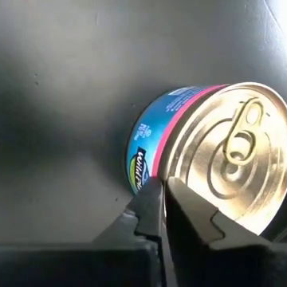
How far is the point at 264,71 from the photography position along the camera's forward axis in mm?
169

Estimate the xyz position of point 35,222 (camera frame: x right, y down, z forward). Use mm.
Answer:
(-50, 36, 118)

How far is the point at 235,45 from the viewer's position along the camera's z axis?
0.503 ft

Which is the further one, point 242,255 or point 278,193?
point 278,193

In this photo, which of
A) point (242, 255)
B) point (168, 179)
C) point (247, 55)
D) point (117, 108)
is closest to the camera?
point (242, 255)

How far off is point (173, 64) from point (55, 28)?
0.060 metres

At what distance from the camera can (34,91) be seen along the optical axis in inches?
4.20

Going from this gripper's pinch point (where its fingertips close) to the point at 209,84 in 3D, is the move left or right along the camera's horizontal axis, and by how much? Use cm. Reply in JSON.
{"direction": "right", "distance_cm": 2.8}

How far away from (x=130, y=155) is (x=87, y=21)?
6.3 centimetres

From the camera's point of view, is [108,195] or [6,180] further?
[108,195]

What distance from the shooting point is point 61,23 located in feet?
0.349

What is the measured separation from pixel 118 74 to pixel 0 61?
1.95 inches

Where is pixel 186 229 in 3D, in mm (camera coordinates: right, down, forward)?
(12, 24, 73)

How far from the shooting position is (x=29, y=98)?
0.106 m

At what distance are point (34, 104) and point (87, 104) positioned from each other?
0.023 m

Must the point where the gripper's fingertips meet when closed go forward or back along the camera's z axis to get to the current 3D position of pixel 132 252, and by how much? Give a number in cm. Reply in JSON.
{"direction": "back", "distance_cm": 7.5}

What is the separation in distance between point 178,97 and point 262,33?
0.084 m

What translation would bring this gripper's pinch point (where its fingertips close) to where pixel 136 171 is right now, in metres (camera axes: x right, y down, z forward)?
(-0.013, -0.005, 0.015)

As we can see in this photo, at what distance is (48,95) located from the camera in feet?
0.360

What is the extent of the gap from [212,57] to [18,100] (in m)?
0.104

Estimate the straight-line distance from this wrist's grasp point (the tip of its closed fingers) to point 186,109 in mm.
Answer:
34

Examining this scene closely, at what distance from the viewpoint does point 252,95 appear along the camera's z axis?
0.115 m

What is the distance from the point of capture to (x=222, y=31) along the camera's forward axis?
0.480 ft

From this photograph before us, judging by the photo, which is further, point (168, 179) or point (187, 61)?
point (187, 61)

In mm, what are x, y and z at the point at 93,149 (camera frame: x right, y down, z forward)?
(-24, 3, 124)

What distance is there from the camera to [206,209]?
7.3 cm

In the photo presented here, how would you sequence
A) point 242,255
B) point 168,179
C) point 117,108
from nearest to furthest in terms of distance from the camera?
point 242,255, point 168,179, point 117,108
